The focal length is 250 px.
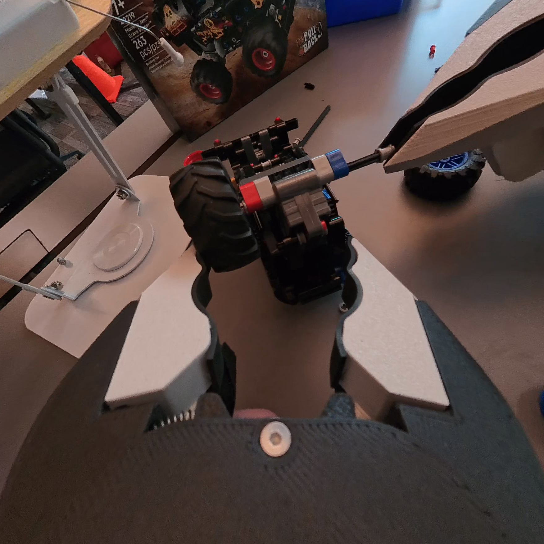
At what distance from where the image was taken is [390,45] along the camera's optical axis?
0.327m

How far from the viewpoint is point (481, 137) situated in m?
0.103

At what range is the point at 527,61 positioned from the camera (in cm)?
9.3

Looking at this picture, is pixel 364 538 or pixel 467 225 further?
pixel 467 225

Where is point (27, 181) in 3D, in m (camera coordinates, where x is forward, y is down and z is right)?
(1.035, -0.371, -0.997)

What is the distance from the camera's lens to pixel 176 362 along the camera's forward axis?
0.227 feet

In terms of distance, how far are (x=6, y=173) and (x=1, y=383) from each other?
1.164 metres

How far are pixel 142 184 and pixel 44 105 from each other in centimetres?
388.2

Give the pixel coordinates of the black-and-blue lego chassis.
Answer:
(289, 225)

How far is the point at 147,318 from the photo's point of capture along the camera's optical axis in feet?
0.271

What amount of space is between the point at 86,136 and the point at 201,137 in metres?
0.155

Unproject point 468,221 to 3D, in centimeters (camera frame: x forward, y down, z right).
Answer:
(19.1, -4.0, 15.4)

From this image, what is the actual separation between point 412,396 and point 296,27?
0.452m

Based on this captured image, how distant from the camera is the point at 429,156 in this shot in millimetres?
116

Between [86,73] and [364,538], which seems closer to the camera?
[364,538]

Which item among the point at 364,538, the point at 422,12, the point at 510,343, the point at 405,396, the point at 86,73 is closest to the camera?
the point at 364,538

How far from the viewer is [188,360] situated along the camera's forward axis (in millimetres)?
69

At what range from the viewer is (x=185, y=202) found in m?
0.104

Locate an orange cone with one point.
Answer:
(98,77)
